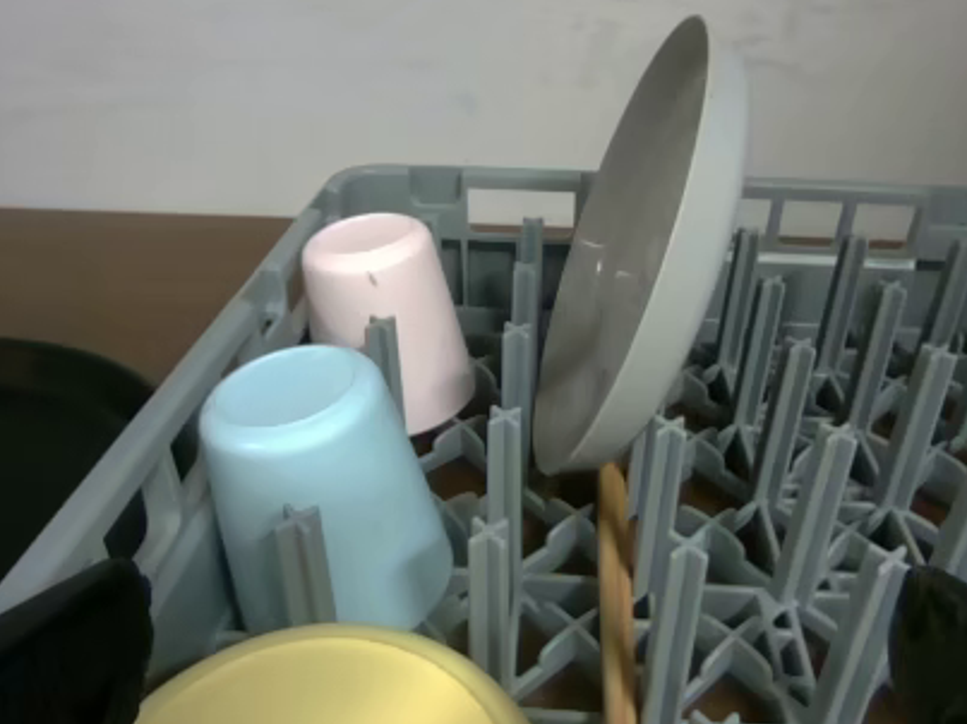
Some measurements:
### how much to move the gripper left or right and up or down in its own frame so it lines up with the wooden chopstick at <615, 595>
Right: 3.4 cm; down: 13.1 cm.

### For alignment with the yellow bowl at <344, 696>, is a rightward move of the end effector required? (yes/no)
No.

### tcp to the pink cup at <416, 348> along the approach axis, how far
23.5 cm.

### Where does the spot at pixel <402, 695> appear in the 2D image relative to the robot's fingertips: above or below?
Below.

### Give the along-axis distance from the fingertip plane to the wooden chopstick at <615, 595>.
13.6 cm.

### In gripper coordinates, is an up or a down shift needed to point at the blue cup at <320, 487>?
Down.

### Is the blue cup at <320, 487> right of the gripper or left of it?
Left.

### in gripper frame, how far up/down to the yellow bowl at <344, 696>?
Down: 8.9 cm.

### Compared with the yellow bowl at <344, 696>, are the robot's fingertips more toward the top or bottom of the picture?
Top.

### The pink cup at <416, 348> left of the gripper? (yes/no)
Yes.

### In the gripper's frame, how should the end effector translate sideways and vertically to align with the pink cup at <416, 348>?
Left: 4.6 cm; down: 8.5 cm.

